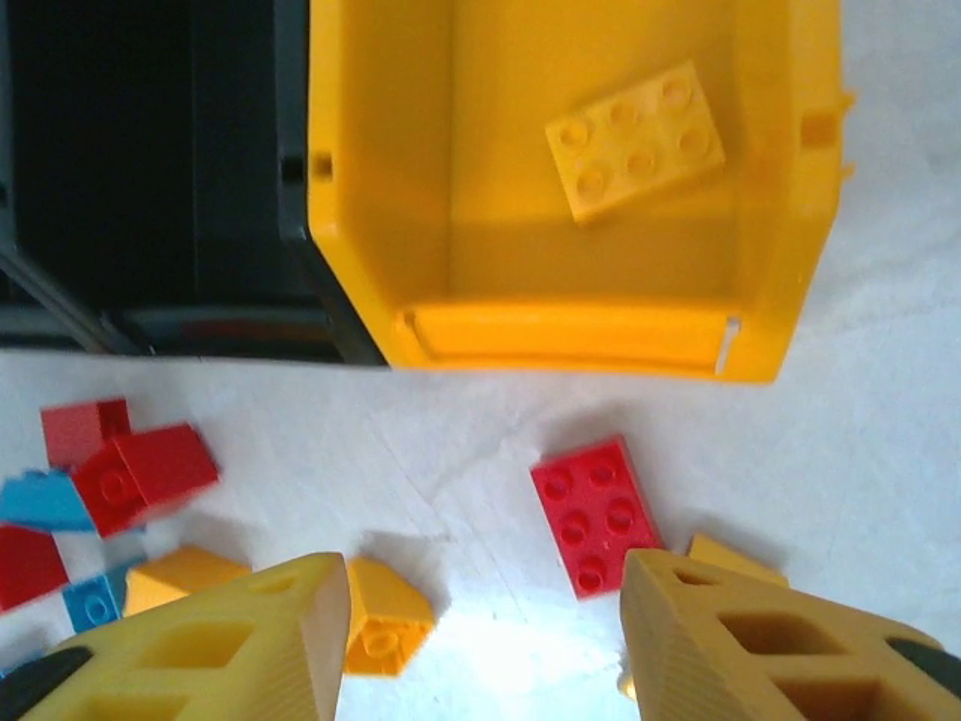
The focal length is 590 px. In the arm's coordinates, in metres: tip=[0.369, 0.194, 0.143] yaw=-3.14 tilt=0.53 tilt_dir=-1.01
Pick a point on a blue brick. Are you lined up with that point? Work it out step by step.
Blue brick: pixel (41, 502)
Going straight down, the gripper lands at: (579, 461)
Error right in the picture ≈ -0.239 m
Error up in the picture ≈ -0.028 m
Picture right, in the arm's axes = (cos(yaw), sin(yaw)) = (cos(-3.14), sin(-3.14)) = (-1.000, -0.002)
Picture up, in the arm's axes = (-sin(yaw), cos(yaw)) = (0.002, -1.000)
Move = error right × picture right + error up × picture up = -0.239 × (-1.000, -0.002) + (-0.028) × (0.002, -1.000) = (0.239, 0.028) m
New position = tip + move = (0.369, 0.194) + (0.239, 0.028) = (0.608, 0.222) m
Length of the move = √(0.239² + 0.028²) = 0.241 m
Lined up (within 0.02 m)? 0.241 ≥ 0.02, so no
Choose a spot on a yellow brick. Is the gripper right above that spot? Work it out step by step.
Yellow brick: pixel (649, 138)
Going straight down, the gripper lands at: (579, 461)
Error right in the picture ≈ 0.023 m
Error up in the picture ≈ 0.101 m
Picture right, in the arm's axes = (cos(yaw), sin(yaw)) = (cos(-3.14), sin(-3.14)) = (-1.000, -0.002)
Picture up, in the arm's axes = (-sin(yaw), cos(yaw)) = (0.002, -1.000)
Move = error right × picture right + error up × picture up = 0.023 × (-1.000, -0.002) + 0.101 × (0.002, -1.000) = (-0.023, -0.101) m
New position = tip + move = (0.369, 0.194) + (-0.023, -0.101) = (0.346, 0.093) m
Length of the move = √((-0.023)² + (-0.101)²) = 0.104 m
Lined up (within 0.02 m)? 0.104 ≥ 0.02, so no
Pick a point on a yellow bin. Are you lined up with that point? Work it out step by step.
Yellow bin: pixel (448, 236)
Going straight down, the gripper lands at: (579, 461)
Error right in the picture ≈ -0.049 m
Error up in the picture ≈ 0.080 m
Picture right, in the arm's axes = (cos(yaw), sin(yaw)) = (cos(-3.14), sin(-3.14)) = (-1.000, -0.002)
Picture up, in the arm's axes = (-sin(yaw), cos(yaw)) = (0.002, -1.000)
Move = error right × picture right + error up × picture up = -0.049 × (-1.000, -0.002) + 0.080 × (0.002, -1.000) = (0.049, -0.080) m
New position = tip + move = (0.369, 0.194) + (0.049, -0.080) = (0.418, 0.114) m
Length of the move = √(0.049² + (-0.080)²) = 0.094 m
Lined up (within 0.02 m)? 0.094 ≥ 0.02, so no
